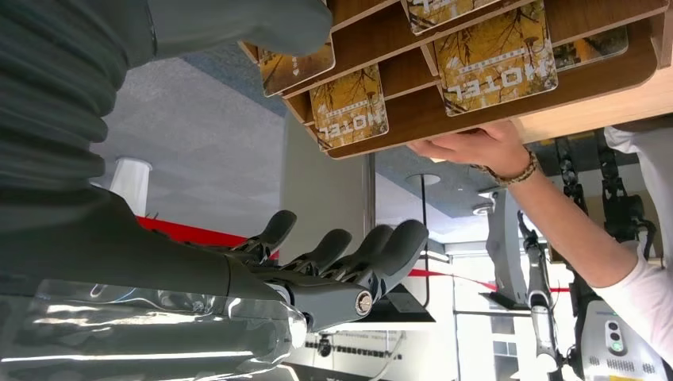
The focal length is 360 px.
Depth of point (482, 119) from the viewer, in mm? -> About 194mm
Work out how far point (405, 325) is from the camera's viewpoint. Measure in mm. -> About 720mm
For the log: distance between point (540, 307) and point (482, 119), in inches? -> About 68.6in
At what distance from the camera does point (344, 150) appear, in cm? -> About 24.1cm
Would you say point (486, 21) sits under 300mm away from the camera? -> Yes
